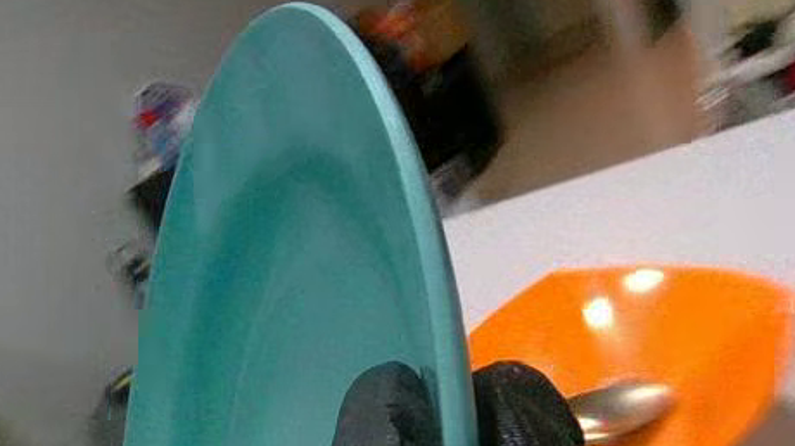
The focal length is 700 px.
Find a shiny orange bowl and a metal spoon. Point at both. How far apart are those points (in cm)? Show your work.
Shiny orange bowl: at (647, 363), depth ≈ 35.1 cm
Metal spoon: at (617, 407), depth ≈ 33.1 cm
Difference in the image plane ≈ 2.9 cm
Depth difference = 35.1 - 33.1 = 2.0 cm
Total distance = √(difference in the image plane² + depth difference²) = √(2.9² + 2.0²) = 3.5 cm
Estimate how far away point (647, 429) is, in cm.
32.9
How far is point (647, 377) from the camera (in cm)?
34.8
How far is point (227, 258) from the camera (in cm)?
19.6
